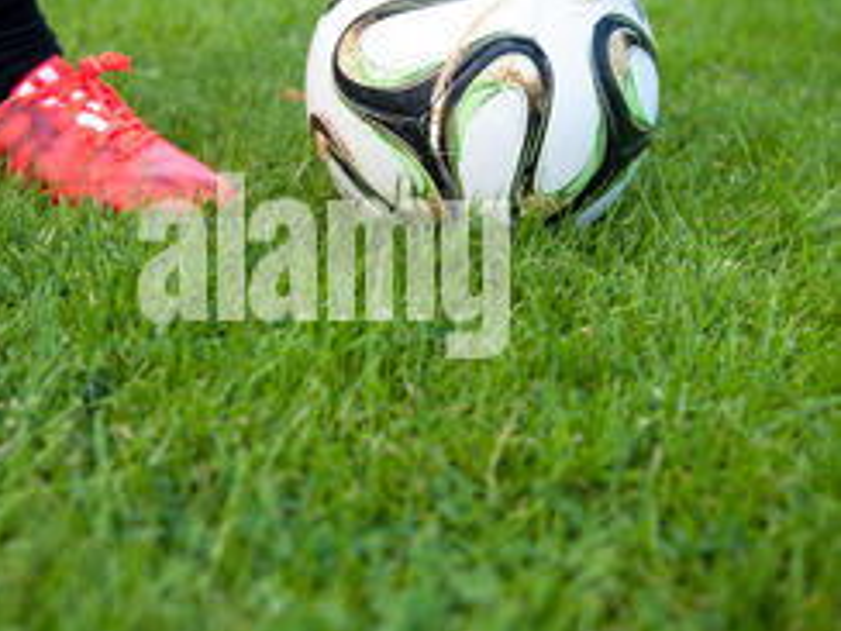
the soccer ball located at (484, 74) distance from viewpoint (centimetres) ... 88.1
